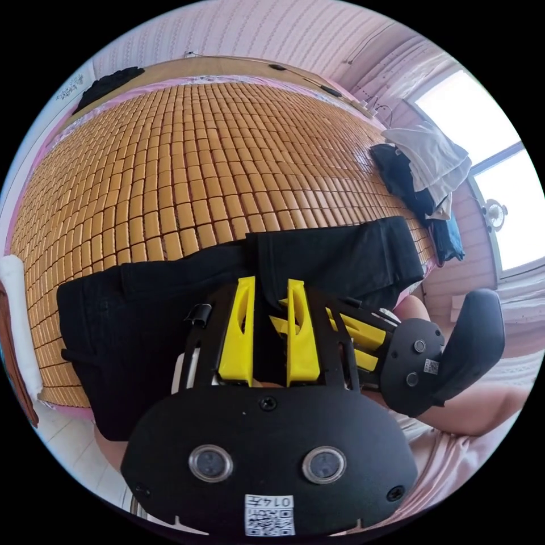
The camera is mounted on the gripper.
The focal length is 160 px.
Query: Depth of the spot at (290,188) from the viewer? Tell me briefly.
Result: Looks like 11.2 inches.
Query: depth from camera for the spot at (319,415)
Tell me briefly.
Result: It's 1.6 inches away.
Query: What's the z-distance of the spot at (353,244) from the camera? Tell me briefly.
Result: The camera is 10.5 inches from the spot at (353,244).
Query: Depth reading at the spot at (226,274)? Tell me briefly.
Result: Estimated at 7.7 inches.
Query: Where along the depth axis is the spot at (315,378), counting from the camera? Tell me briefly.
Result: The spot at (315,378) sits about 2.4 inches away.
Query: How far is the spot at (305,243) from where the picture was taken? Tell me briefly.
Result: Close to 9.4 inches.
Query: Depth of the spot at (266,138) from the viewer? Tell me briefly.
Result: I'd say 11.4 inches.
